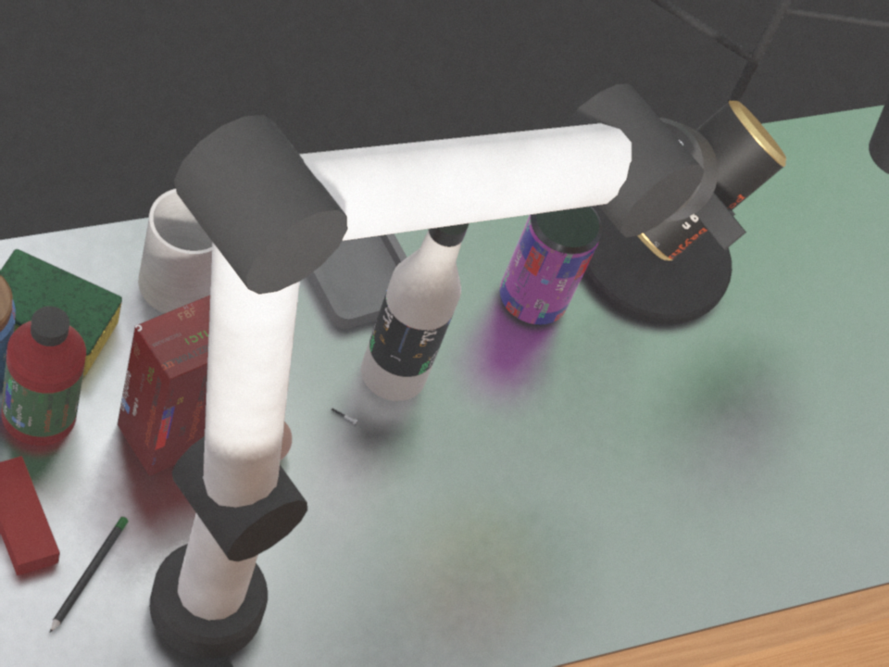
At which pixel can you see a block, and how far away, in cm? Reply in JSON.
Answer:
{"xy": [24, 521], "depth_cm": 170.0}

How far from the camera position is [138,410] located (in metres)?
1.731

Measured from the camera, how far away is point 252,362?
1.328 metres

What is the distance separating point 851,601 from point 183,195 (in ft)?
1.503

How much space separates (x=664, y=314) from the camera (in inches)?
77.49

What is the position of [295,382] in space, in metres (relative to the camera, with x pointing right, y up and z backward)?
(-0.131, -0.043, -1.853)

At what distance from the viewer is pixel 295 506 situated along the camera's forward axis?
1535mm

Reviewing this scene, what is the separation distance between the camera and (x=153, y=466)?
5.763 ft

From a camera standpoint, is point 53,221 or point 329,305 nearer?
point 329,305

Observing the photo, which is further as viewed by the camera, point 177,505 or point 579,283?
point 579,283

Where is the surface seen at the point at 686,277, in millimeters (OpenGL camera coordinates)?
(230, 53, -1999)

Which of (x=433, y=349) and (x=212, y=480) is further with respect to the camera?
(x=433, y=349)

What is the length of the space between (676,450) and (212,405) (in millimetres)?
621

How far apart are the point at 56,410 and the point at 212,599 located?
21.4 centimetres

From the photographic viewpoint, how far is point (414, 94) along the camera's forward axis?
10.375 feet

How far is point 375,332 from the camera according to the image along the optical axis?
182.0 cm

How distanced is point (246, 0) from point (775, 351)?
1.445 metres

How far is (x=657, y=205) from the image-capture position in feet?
4.640

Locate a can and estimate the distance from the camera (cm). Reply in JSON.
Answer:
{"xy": [549, 263], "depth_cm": 186.4}
